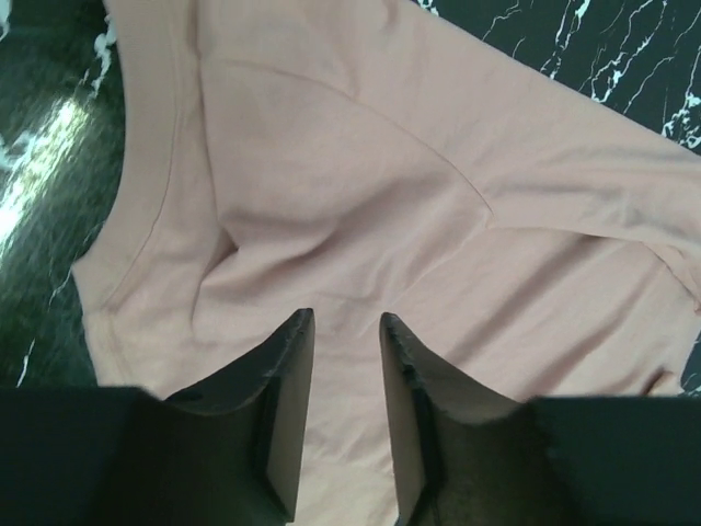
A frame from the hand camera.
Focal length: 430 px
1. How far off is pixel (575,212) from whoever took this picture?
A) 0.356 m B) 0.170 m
A
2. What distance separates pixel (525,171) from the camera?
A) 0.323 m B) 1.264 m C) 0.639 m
A
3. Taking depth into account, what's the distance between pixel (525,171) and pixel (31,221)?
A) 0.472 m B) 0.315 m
B
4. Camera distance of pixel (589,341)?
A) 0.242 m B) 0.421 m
B
